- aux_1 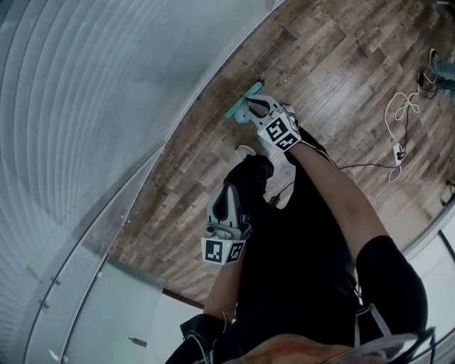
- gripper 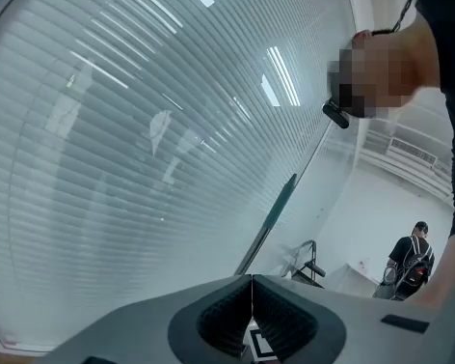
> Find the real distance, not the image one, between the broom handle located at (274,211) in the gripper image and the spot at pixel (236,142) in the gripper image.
about 48.2 centimeters
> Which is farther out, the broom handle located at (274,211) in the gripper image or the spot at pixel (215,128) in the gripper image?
the broom handle located at (274,211) in the gripper image
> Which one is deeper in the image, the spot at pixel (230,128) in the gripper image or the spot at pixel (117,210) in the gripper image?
the spot at pixel (230,128) in the gripper image
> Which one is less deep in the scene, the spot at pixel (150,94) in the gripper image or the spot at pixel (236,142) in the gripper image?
the spot at pixel (150,94) in the gripper image
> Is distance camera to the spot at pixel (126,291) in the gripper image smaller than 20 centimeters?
no
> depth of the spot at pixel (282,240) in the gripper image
about 105.2 centimeters
